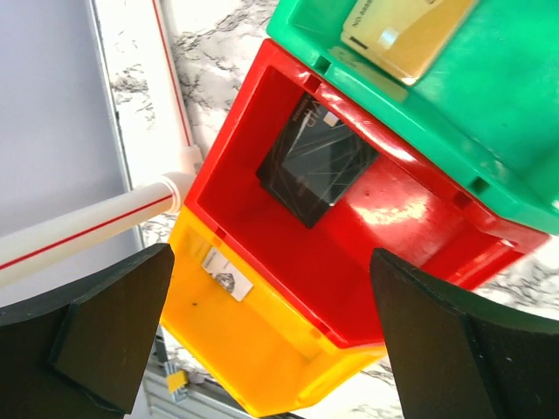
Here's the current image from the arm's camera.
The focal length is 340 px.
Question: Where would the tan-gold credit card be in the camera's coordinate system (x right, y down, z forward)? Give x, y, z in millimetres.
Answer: [68, -102, 194]

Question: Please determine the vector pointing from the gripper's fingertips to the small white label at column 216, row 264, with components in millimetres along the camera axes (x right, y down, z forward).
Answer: [-58, 31, 189]

